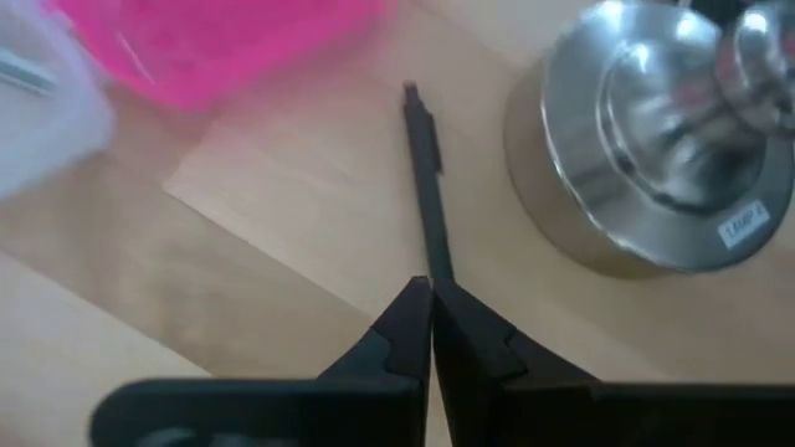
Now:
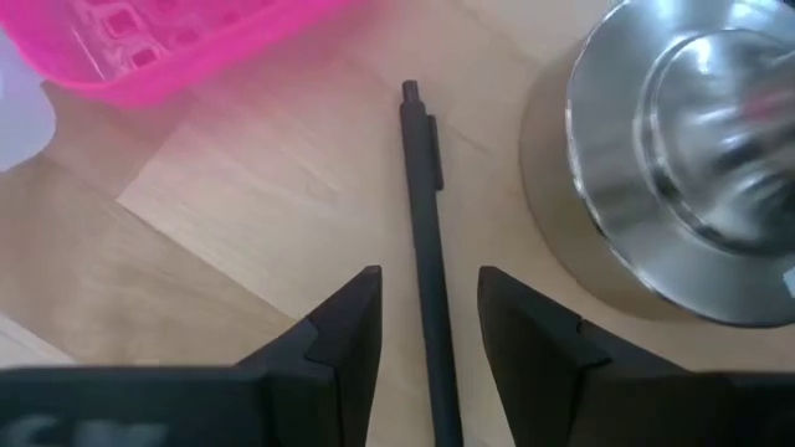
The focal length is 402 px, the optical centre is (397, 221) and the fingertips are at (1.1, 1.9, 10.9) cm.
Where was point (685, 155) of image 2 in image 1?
[638, 138]
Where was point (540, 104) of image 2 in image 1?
[520, 103]
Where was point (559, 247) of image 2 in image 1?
[542, 220]
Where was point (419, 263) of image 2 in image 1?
[427, 237]
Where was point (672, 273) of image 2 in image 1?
[639, 234]
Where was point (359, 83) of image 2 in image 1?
[368, 88]
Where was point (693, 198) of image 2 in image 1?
[649, 172]
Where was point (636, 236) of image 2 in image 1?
[609, 208]
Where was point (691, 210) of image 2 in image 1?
[646, 180]
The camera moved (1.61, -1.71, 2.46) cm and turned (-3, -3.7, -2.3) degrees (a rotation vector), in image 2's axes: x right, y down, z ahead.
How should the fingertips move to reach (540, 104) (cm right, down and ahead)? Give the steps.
In image 1: (520, 103)
Lens distortion: small
With the camera's turn undone = (520, 103) rotated by (3, 3.7, 2.3) degrees = (557, 83)
Shift in y = 83 − 104 = -21 px
Pixels from centre = 83 − 221 = -138 px
Depth = (focal length × move down − pixels from centre × move ahead) / shift = (402 × (-1.71) − (-138) × 2.46) / (-21) = (-687.42 − (-339.48)) / (-21) = -347.94 / (-21) = 16.6 cm
Right of the camera = (x − centre x) × depth / focal length = (540 − 397) × 16.6 / 402 = 5.9 cm
Down from the camera = (y − centre y) × depth / focal length = (104 − 221) × 16.6 / 402 = -4.8 cm
From the fingertips = (right, down, depth) − fingertips = (5.9, -4.8, 16.6) − (1.1, 1.9, 10.9) = (4.8, -6.7, 5.7) cm
Would closing now pinch that exact spot? no
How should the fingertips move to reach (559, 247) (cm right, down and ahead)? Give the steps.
In image 1: (542, 220)
Lens distortion: small
With the camera's turn undone = (542, 220) rotated by (3, 3.7, 2.3) degrees = (573, 205)
Shift in y = 205 − 247 = -42 px
Pixels from centre = 205 − 221 = -16 px
Depth = (focal length × move down − pixels from centre × move ahead) / shift = (402 × (-1.71) − (-16) × 2.46) / (-42) = (-687.42 − (-39.36)) / (-42) = -648.06 / (-42) = 15.4 cm
Right of the camera = (x − centre x) × depth / focal length = (559 − 397) × 15.4 / 402 = 6.2 cm
Down from the camera = (y − centre y) × depth / focal length = (247 − 221) × 15.4 / 402 = 1.0 cm
From the fingertips = (right, down, depth) − fingertips = (6.2, 1.0, 15.4) − (1.1, 1.9, 10.9) = (5.1, -0.9, 4.5) cm
Would closing now pinch that exact spot? no
